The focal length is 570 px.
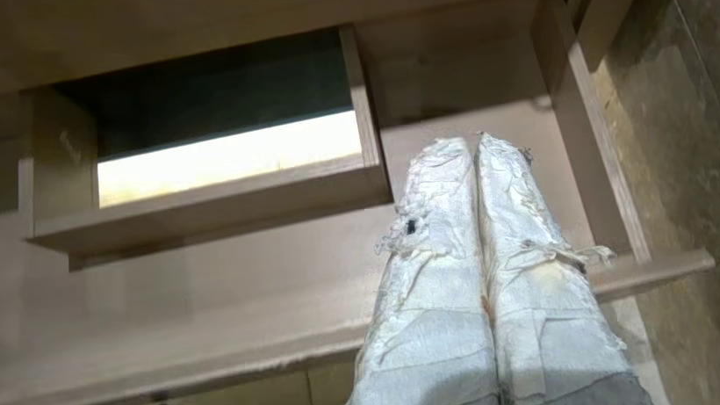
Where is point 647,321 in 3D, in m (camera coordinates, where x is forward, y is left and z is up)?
(0.892, -0.478, -0.198)

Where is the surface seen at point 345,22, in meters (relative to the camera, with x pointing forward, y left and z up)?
(0.648, 0.015, 0.206)

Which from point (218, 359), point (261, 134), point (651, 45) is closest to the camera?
point (218, 359)

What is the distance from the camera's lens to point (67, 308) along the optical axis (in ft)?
2.561

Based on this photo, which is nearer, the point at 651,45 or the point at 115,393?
the point at 115,393

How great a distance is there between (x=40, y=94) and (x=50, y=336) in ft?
1.011

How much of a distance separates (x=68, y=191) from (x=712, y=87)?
2.561ft

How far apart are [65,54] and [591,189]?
0.610 meters

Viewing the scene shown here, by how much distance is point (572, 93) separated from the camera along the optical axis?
2.195ft

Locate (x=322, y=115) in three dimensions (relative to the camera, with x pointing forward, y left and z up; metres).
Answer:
(0.841, 0.052, 0.128)

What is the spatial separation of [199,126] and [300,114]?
151mm

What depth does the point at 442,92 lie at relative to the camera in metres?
0.793

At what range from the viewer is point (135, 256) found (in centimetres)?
78.6

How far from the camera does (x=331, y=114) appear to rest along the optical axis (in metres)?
0.839

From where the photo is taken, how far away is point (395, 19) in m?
0.709

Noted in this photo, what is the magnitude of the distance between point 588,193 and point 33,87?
698mm

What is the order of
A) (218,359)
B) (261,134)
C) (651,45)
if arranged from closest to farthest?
(218,359) < (651,45) < (261,134)

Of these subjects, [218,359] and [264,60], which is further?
[264,60]

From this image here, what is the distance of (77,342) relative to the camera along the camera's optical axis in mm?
768

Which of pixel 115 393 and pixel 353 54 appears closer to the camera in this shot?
pixel 115 393

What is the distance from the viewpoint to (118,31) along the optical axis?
59.5 centimetres

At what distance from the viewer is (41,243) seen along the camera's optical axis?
27.98 inches

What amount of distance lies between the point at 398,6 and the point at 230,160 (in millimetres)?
346
